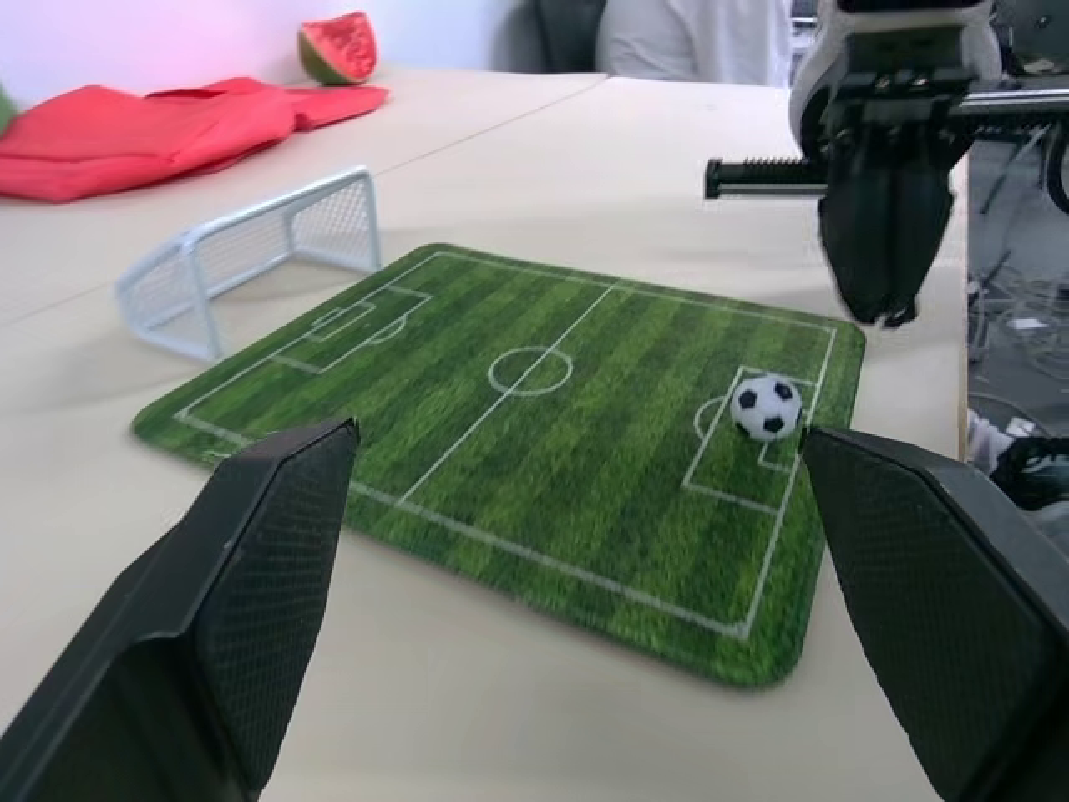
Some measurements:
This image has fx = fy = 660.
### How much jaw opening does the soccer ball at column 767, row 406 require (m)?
Looks like 0.021 m.

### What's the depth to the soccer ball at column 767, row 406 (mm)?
Looks like 206 mm.

